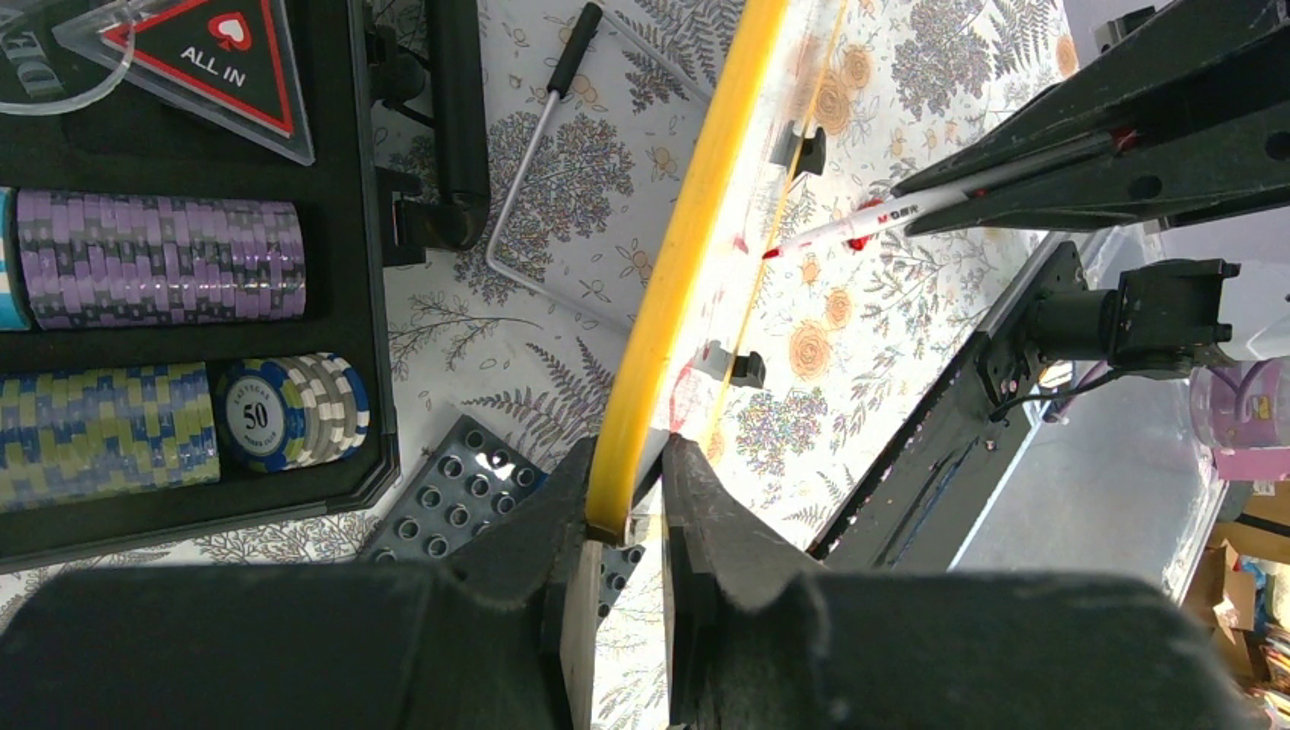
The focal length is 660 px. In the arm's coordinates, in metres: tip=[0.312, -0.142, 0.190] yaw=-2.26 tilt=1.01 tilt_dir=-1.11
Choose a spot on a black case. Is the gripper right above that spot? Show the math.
Black case: pixel (131, 145)
Going straight down, the gripper lands at: (426, 416)
Offset right in the image ≈ -0.104 m
Offset up in the image ≈ 0.090 m
Image right, in the arm's axes = (cos(yaw), sin(yaw)) = (cos(-2.26), sin(-2.26)) = (-0.636, -0.772)
Image up, in the arm's axes = (-sin(yaw), cos(yaw)) = (0.772, -0.636)
Move = offset right · image right + offset up · image up = -0.104 · (-0.636, -0.772) + 0.090 · (0.772, -0.636) = (0.136, 0.023) m
New position = tip + move = (0.312, -0.142) + (0.136, 0.023) = (0.448, -0.119) m
Length of the move = √(0.136² + 0.023²) = 0.138 m
Lined up (within 0.02 m)? 0.138 ≥ 0.02, so no
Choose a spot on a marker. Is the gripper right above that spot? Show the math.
Marker: pixel (884, 213)
Going straight down, the gripper lands at: (426, 416)
Offset right in the image ≈ 0.128 m
Offset up in the image ≈ 0.080 m
Image right, in the arm's axes = (cos(yaw), sin(yaw)) = (cos(-2.26), sin(-2.26)) = (-0.636, -0.772)
Image up, in the arm's axes = (-sin(yaw), cos(yaw)) = (0.772, -0.636)
Move = offset right · image right + offset up · image up = 0.128 · (-0.636, -0.772) + 0.080 · (0.772, -0.636) = (-0.020, -0.150) m
New position = tip + move = (0.312, -0.142) + (-0.020, -0.150) = (0.292, -0.292) m
Length of the move = √((-0.020)² + (-0.150)²) = 0.151 m
Lined up (within 0.02 m)? 0.151 ≥ 0.02, so no
